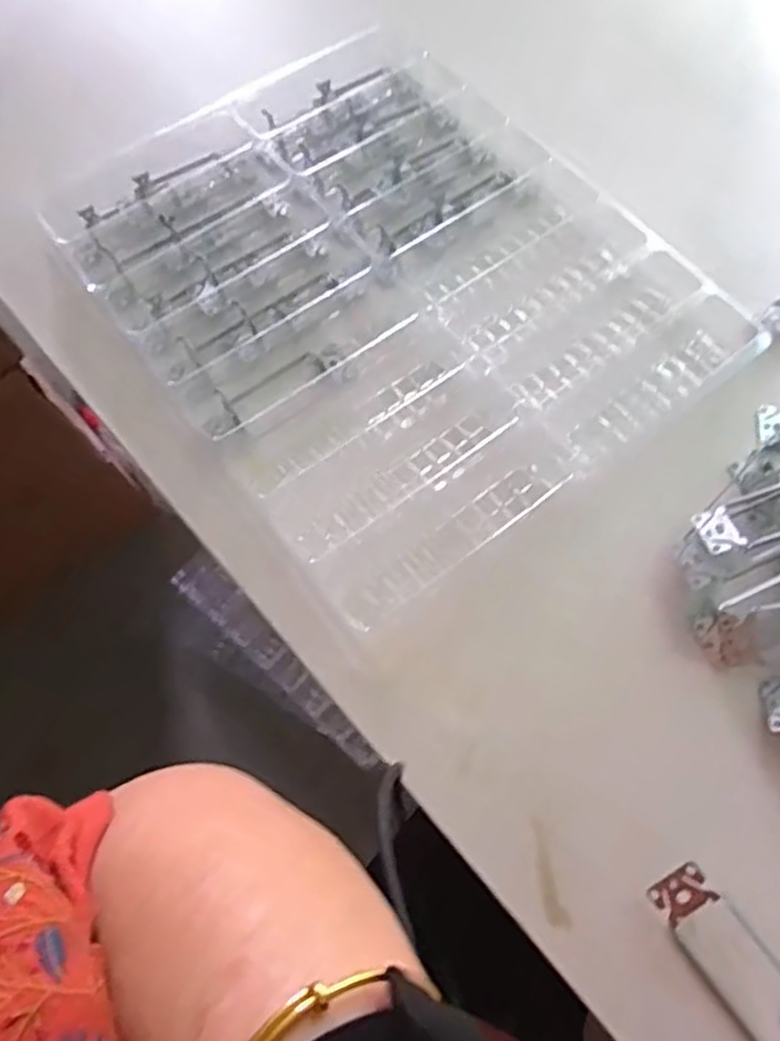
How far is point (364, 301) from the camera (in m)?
0.503
